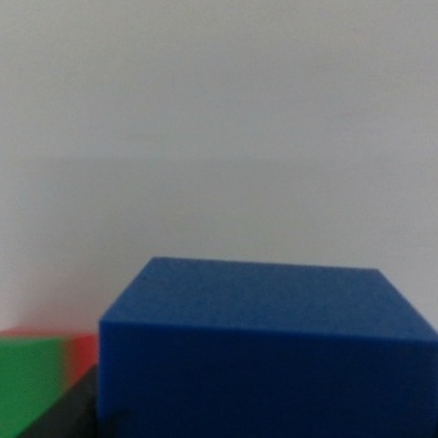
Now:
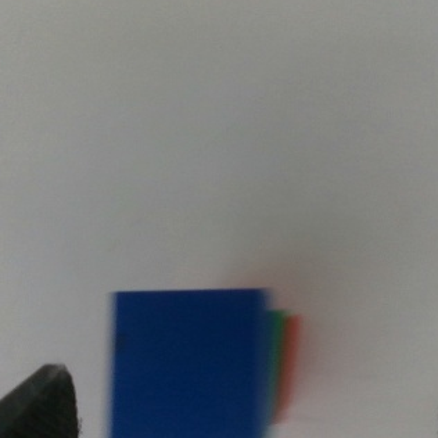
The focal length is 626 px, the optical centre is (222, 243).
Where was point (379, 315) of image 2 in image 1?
hidden
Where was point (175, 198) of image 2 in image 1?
[5, 190]
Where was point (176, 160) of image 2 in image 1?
[4, 148]
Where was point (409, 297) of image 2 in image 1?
hidden
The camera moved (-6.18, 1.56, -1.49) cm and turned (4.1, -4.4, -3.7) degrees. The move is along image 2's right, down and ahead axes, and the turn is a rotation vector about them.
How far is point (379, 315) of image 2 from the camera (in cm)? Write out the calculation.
Match in image 1: hidden, so can't triangulate
Depth by eye: about 34.0 cm
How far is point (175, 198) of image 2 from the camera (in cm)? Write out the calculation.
Match in image 1: (5, 190)
Lens distortion: small
Without the rotation = (5, 190) rotated by (-4.1, 4.4, 3.7) degrees = (61, 224)
Shift in x = 61 - 175 = -114 px
Pixels from centre = 61 - 222 = -161 px
Depth = (focal length * move right - pixels from centre * move ahead) / shift = (626 * (-6.18) - (-161) * (-1.49)) / (-114) = (-3868.68 - 239.89) / (-114) = -4108.57 / (-114) = 36.0 cm
